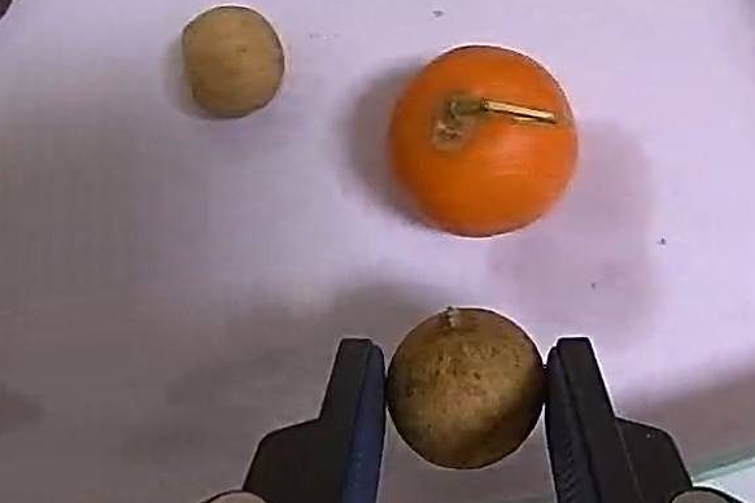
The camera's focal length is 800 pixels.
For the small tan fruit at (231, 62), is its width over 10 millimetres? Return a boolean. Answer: True
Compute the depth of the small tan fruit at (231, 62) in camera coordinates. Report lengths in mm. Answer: It's about 165 millimetres away.
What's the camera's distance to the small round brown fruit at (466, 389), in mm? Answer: Its depth is about 111 millimetres.
